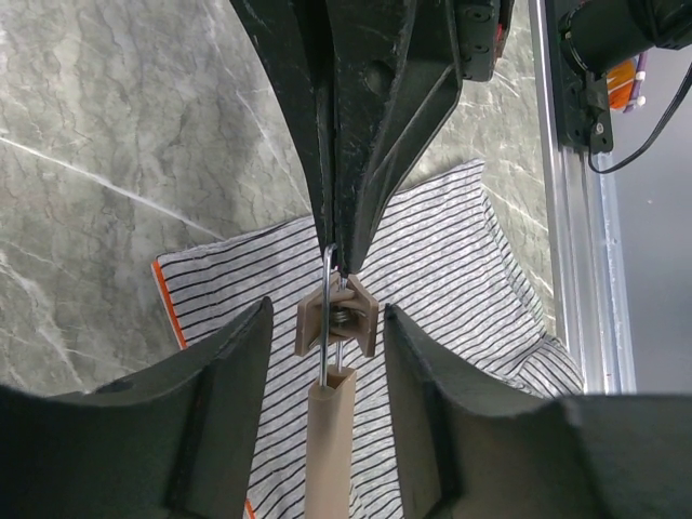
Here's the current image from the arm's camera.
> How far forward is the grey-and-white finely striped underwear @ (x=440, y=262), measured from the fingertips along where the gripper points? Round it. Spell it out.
Eleven centimetres.
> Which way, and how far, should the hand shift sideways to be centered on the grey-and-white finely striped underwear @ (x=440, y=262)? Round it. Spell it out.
Right by seven centimetres.
